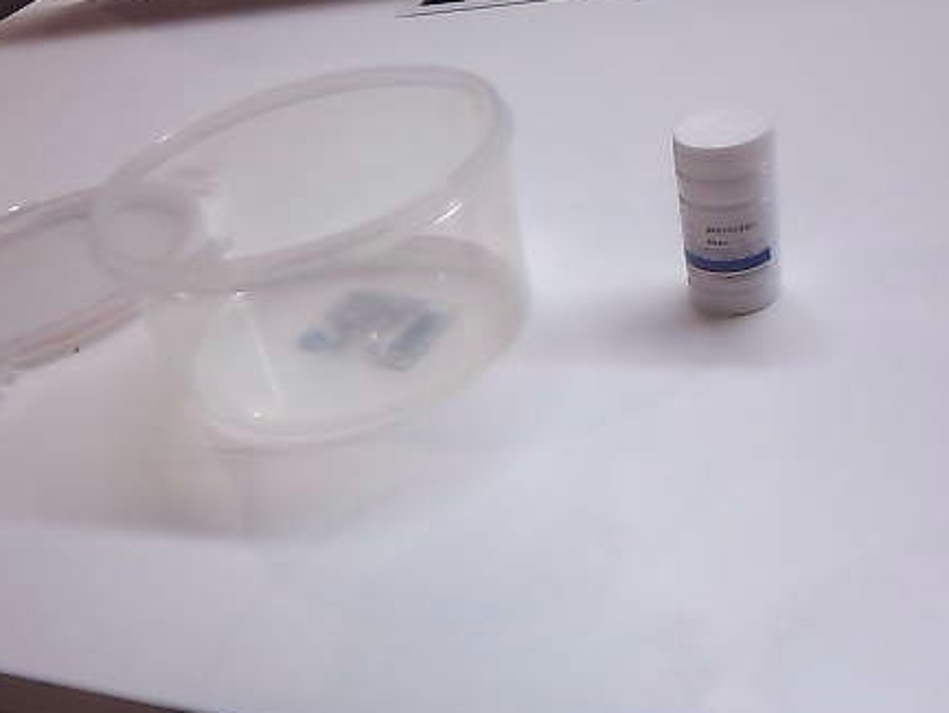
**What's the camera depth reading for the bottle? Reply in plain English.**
Maybe 32.6 cm.

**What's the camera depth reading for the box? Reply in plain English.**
Maybe 30.3 cm.

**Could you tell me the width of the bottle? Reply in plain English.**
It's about 3.1 cm across.

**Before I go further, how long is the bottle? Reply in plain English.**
6.8 cm or so.

